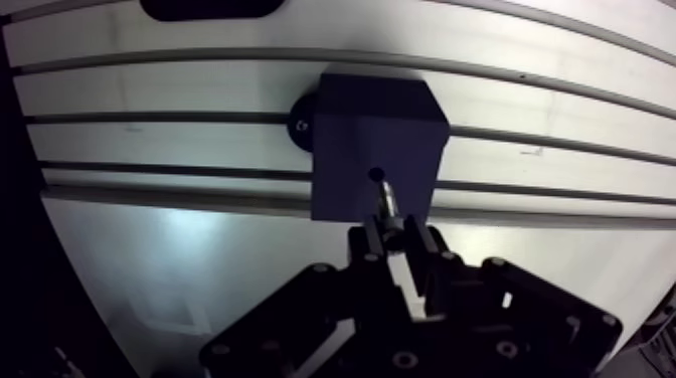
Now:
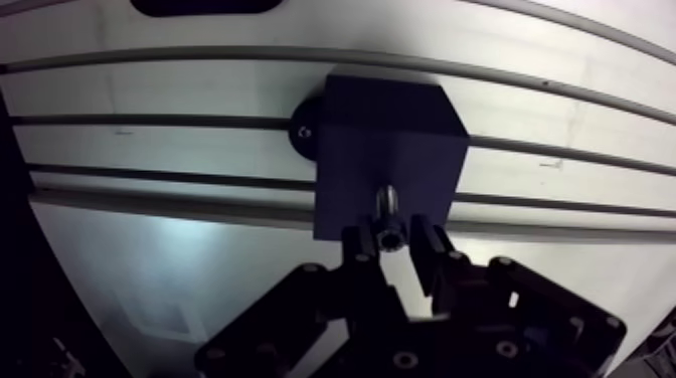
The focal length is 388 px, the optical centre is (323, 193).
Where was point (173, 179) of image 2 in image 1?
[180, 172]
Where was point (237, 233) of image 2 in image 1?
[241, 223]
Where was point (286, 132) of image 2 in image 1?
[285, 126]
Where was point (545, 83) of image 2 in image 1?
[522, 76]
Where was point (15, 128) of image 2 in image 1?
[29, 127]
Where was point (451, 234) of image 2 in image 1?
[439, 223]
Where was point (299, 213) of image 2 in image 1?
[297, 202]
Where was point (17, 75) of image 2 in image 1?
[32, 77]
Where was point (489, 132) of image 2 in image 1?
[471, 122]
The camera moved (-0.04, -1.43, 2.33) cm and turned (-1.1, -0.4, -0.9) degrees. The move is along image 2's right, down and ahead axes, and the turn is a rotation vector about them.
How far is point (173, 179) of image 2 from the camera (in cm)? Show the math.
Same point in image 1: (180, 172)
Lens distortion: too large to triangulate
Estimated depth ≈ 29.1 cm
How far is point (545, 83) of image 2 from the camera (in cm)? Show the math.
Same point in image 1: (522, 76)
Lens distortion: too large to triangulate
Estimated depth ≈ 23.1 cm
